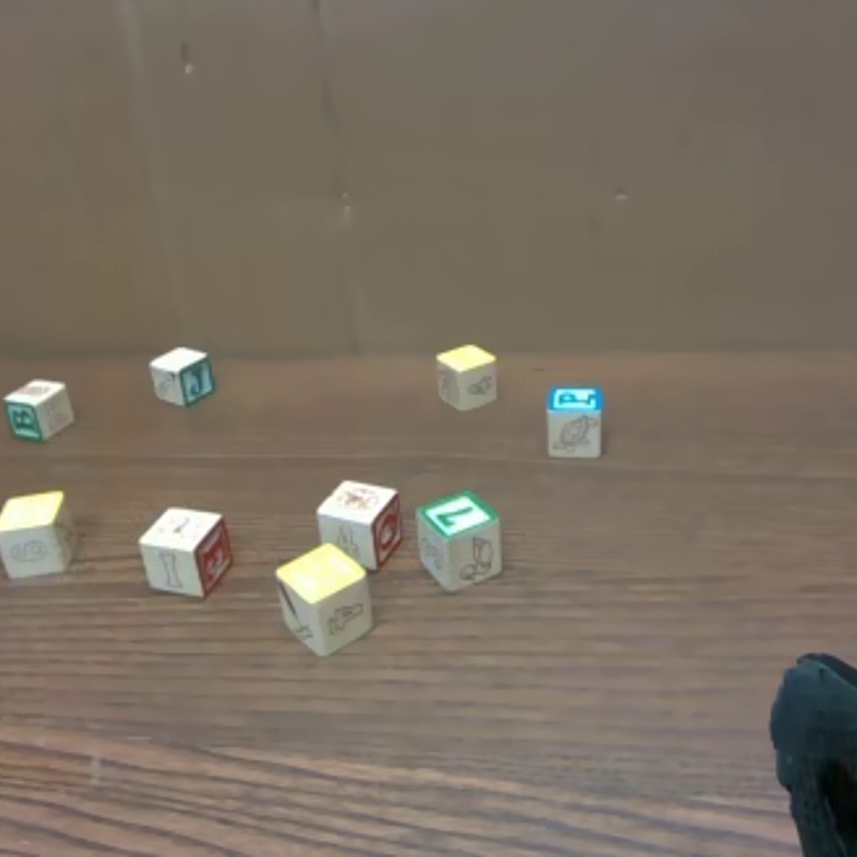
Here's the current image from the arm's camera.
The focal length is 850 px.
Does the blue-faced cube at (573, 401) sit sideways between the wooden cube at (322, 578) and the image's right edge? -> Yes.
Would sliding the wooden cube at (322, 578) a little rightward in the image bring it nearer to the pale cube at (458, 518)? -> Yes.
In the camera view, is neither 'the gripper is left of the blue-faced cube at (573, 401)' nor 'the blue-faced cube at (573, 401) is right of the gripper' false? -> Yes.
